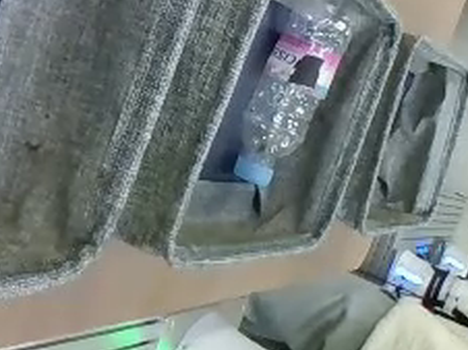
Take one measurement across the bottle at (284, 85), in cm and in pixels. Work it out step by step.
True size ≈ 5.0 cm
Edge pixels: (263, 76), (320, 100)
Apparent size = √((320 - 263)² + (100 - 76)²) = 62 px
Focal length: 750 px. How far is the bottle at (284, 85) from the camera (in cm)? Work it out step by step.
Distance = focal length · true size / apparent size = 750 · 5.0 / 62 = 60.5 cm
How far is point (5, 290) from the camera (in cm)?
29.9
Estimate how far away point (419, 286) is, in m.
2.061
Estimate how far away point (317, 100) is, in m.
0.616
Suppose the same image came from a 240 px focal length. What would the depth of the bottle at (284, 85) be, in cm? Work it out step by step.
Distance = focal length · true size / apparent size = 240 · 5.0 / 62 = 19.4 cm
